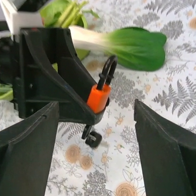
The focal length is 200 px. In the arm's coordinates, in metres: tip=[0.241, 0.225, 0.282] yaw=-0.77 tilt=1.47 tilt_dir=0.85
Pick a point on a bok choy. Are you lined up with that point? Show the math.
Bok choy: pixel (125, 46)
Where the gripper would land if lowered vertically: (165, 165)
Offset right in the image ≈ -0.031 m
Offset up in the image ≈ 0.243 m
Image right, in the arm's axes = (cos(yaw), sin(yaw)) = (cos(-0.77), sin(-0.77)) = (0.718, -0.696)
Image up, in the arm's axes = (-sin(yaw), cos(yaw)) = (0.696, 0.718)
Move = offset right × image right + offset up × image up = -0.031 × (0.718, -0.696) + 0.243 × (0.696, 0.718) = (0.147, 0.196) m
New position = tip + move = (0.241, 0.225) + (0.147, 0.196) = (0.388, 0.421) m
Length of the move = √(0.147² + 0.196²) = 0.245 m
Lined up (within 0.02 m)? 0.245 ≥ 0.02, so no
